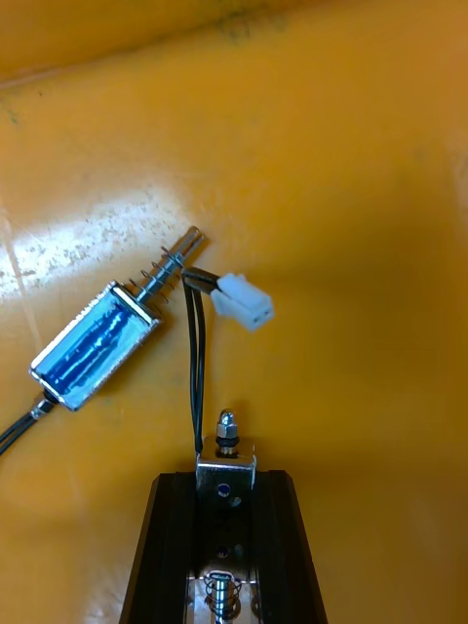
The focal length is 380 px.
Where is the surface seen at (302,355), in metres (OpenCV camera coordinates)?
(0.021, 0.014, 0.104)

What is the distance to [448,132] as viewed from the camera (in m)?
0.101

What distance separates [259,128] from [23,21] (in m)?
0.059

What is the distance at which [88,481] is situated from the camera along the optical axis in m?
0.106

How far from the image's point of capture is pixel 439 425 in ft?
0.344

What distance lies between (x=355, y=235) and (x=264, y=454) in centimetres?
6.5

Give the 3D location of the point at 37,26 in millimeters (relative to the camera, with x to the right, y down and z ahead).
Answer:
(-43, -63, 87)

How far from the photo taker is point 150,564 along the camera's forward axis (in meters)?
0.073

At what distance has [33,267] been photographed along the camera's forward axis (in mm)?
103

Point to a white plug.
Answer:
(245, 297)

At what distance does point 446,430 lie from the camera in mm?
105

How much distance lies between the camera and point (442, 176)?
10.2cm

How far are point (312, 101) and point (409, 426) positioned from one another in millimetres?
92

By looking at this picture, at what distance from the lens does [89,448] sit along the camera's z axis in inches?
4.15
